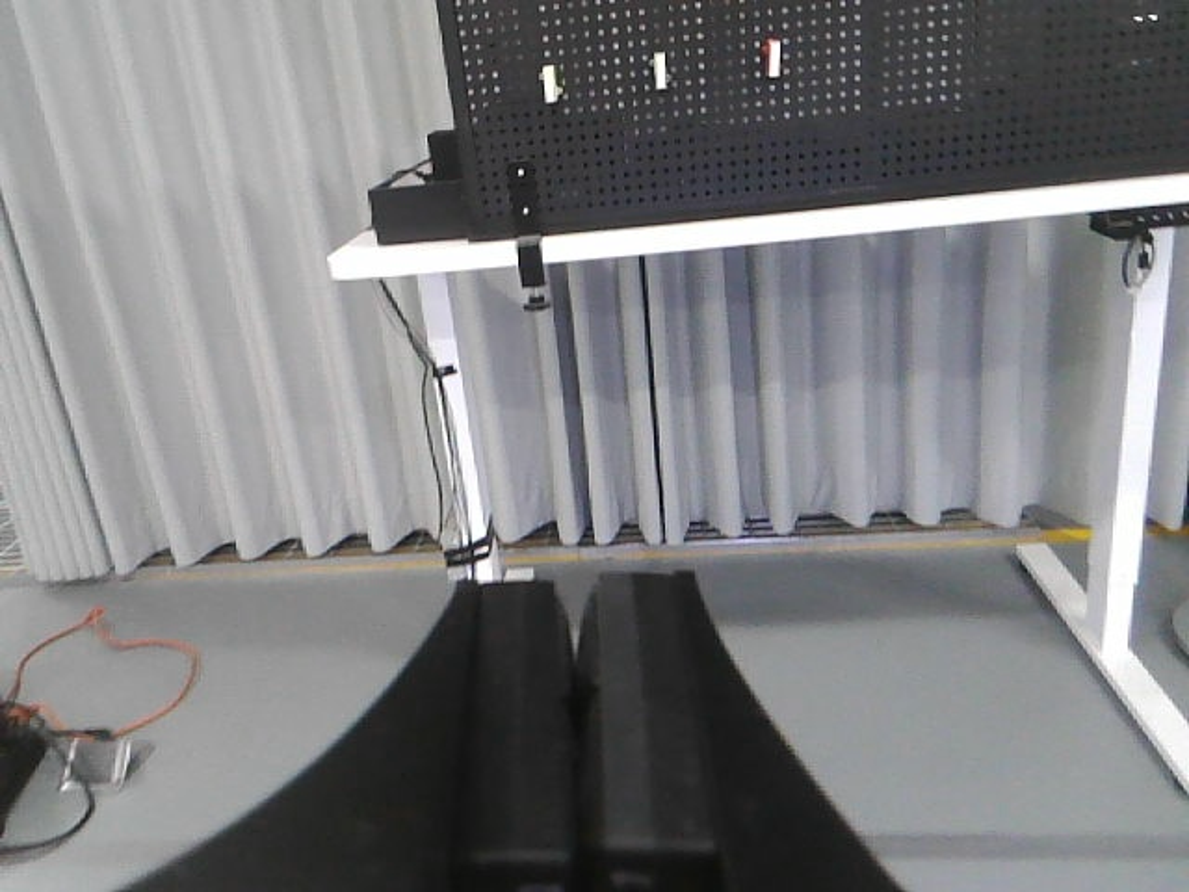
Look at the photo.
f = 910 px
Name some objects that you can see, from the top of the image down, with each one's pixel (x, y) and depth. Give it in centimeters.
1. black pegboard: [625, 112]; 105.4 cm
2. metal clamp: [522, 192]; 109.1 cm
3. black box: [400, 210]; 113.7 cm
4. gray curtain: [184, 372]; 200.4 cm

